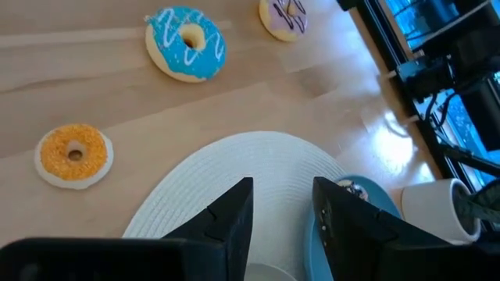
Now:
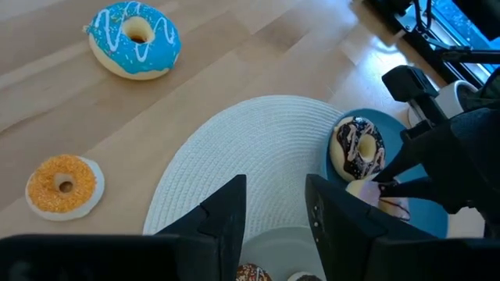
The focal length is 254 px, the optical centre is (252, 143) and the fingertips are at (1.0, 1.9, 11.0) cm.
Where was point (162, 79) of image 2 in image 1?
[196, 85]
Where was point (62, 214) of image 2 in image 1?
[64, 181]
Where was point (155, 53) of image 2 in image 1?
[201, 61]
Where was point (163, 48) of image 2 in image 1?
[209, 60]
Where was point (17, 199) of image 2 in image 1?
[26, 151]
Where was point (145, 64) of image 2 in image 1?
[188, 68]
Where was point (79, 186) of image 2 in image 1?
[89, 160]
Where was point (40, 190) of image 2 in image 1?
[52, 150]
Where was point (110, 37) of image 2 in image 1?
[167, 33]
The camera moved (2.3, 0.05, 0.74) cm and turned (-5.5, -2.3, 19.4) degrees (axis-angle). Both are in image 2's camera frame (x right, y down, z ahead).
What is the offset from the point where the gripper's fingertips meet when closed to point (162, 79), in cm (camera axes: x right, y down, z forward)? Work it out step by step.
Match in image 1: (196, 85)
Lens distortion: small
Corrected for the turn = (196, 85) rotated by (5.5, 2.3, -19.4) degrees = (185, 81)
Shift in x = 185 - 162 = 23 px
Pixels from centre = 185 - 252 = -67 px
Depth = (focal length * move right - pixels from centre * move ahead) / shift = (254 * 2.3 - (-67) * 0.74) / 23 = (584.2 - (-49.58)) / 23 = 633.78 / 23 = 27.6 cm
Right of the camera = (x - centre x) * depth / focal length = (162 - 252) * 27.6 / 254 = -9.8 cm
Down from the camera = (y - centre y) * depth / focal length = (79 - 143) * 27.6 / 254 = -7.0 cm
Offset = (right, down, depth) - fingertips = (-9.8, -7.0, 27.6) - (1.0, 1.9, 11.0) = (-10.8, -8.9, 16.6) cm
If I closed now, would that point be between the fingertips? no
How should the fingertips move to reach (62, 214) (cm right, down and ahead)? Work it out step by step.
Match in image 1: (64, 181)
Lens distortion: small
Corrected for the turn = (64, 181) rotated by (5.5, 2.3, -19.4) degrees = (101, 212)
Shift in x = 101 - 62 = 39 px
Pixels from centre = 101 - 252 = -151 px
Depth = (focal length * move right - pixels from centre * move ahead) / shift = (254 * 2.3 - (-151) * 0.74) / 39 = (584.2 - (-111.74)) / 39 = 695.94 / 39 = 17.8 cm
Right of the camera ≈ -13.5 cm
Down from the camera ≈ 5.1 cm
Offset = (right, down, depth) - fingertips = (-13.5, 5.1, 17.8) - (1.0, 1.9, 11.0) = (-14.5, 3.2, 6.8) cm
If I closed now, would that point be between the fingertips? no
